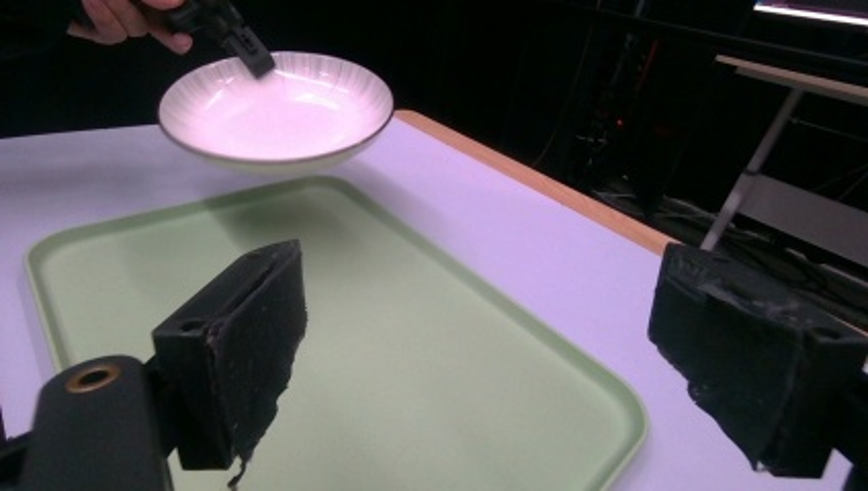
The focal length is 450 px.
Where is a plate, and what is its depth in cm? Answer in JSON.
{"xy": [287, 121], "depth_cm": 39.5}
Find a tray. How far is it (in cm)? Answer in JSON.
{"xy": [445, 397], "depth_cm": 27.5}
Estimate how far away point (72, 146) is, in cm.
49.0
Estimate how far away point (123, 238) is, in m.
0.36
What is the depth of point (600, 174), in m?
2.36
